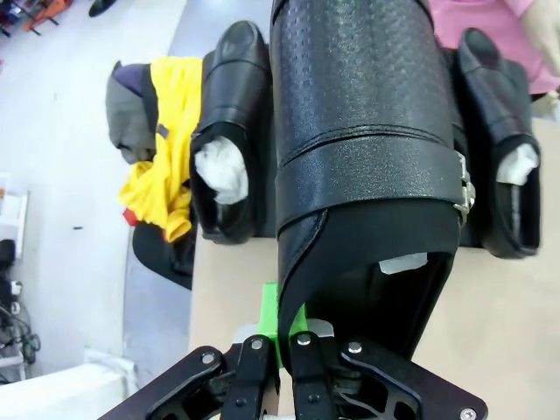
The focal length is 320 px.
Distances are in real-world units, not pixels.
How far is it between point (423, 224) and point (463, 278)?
0.383m

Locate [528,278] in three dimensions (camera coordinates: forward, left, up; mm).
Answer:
(373, -374, -97)

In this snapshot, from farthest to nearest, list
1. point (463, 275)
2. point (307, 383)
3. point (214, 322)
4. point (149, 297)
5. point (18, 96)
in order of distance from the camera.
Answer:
1. point (18, 96)
2. point (149, 297)
3. point (214, 322)
4. point (463, 275)
5. point (307, 383)

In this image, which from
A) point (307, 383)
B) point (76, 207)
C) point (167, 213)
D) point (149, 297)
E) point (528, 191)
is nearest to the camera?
point (307, 383)

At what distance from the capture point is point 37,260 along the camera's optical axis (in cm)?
172.0

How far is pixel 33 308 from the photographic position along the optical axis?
1.680 meters

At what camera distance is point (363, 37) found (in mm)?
100

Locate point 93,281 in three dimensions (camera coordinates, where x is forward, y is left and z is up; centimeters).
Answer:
(158.5, 108.8, -38.2)

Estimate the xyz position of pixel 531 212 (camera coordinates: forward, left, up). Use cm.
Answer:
(26.5, -26.6, 0.3)

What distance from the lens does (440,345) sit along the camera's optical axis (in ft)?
1.279

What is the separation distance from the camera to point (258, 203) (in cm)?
36.6

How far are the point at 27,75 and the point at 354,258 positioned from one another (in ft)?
11.105

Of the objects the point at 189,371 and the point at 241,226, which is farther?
the point at 241,226

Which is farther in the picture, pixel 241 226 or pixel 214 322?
pixel 214 322

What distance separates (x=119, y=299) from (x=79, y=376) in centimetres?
50.1

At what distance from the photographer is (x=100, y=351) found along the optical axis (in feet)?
4.973

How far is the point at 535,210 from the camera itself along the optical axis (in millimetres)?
260

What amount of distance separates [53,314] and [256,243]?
6.431ft

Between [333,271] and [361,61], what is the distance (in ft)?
0.235

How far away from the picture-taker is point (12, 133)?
1989 mm

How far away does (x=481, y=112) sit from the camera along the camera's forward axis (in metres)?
0.275

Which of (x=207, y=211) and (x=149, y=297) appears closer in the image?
(x=207, y=211)

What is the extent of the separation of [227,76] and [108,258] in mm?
1593
